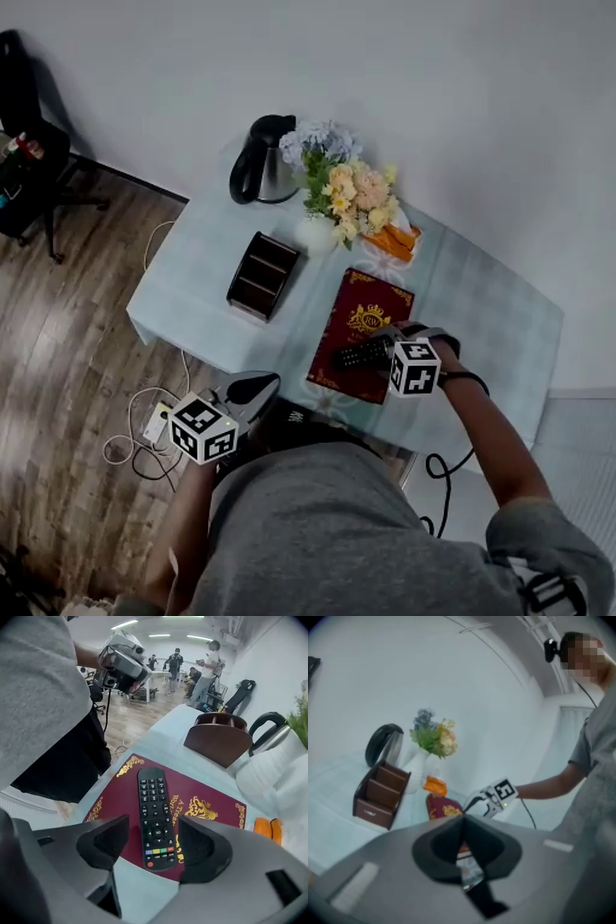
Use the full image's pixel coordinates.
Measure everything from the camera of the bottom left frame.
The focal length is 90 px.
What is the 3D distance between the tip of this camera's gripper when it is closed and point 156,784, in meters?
0.051

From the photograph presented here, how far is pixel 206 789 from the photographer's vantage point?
0.156m

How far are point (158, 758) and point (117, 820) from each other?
200 millimetres

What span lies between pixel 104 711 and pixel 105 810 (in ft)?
8.297

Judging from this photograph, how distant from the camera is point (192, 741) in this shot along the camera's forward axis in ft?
0.805

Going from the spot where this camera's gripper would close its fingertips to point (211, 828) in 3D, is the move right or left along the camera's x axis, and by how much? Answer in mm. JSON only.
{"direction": "right", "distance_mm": 52}

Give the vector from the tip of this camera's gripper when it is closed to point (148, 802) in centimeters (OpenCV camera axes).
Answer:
(0.2, -0.9, 2.2)

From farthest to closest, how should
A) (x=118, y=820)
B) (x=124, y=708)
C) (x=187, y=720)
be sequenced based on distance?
(x=124, y=708) > (x=187, y=720) > (x=118, y=820)

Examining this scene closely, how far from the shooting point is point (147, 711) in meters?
1.838

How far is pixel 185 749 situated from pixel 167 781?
15.7 centimetres

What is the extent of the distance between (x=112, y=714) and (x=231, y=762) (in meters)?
2.336

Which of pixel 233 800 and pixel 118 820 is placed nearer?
pixel 118 820

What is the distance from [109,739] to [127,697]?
6.367ft

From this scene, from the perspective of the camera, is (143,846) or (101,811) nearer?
(143,846)

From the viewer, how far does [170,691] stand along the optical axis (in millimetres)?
2714

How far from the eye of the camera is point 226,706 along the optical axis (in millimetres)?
990

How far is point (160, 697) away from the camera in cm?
236.1

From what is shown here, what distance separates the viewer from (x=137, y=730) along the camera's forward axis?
148.5 cm

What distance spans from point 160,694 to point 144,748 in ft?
10.923

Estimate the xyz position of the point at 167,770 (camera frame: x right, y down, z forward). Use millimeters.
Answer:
(25, 1, 173)

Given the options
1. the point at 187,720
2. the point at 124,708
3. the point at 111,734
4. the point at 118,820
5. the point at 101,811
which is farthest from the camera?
the point at 124,708

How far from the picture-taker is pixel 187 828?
0.232ft

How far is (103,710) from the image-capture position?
1866mm

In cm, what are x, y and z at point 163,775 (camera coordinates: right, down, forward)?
(1.7, 1.0, 15.3)

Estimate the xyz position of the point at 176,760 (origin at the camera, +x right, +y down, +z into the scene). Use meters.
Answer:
(0.061, -0.028, 0.249)

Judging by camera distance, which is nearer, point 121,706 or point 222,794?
point 222,794

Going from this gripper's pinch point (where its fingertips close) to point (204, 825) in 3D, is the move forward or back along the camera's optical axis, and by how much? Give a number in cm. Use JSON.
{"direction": "back", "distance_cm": 4.4}
